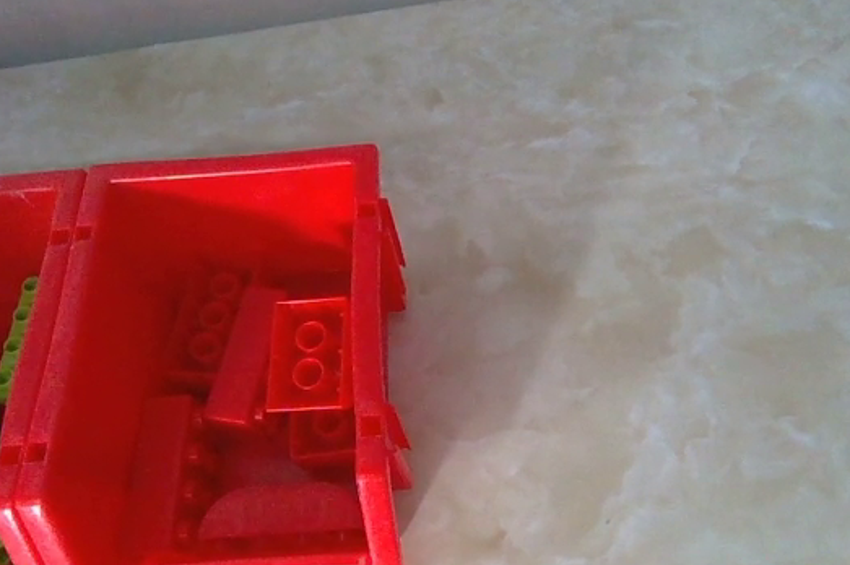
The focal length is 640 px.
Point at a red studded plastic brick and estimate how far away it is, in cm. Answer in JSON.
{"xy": [212, 440], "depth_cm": 27.2}
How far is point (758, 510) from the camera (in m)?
0.276
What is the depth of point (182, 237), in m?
0.285
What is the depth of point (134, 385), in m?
0.260
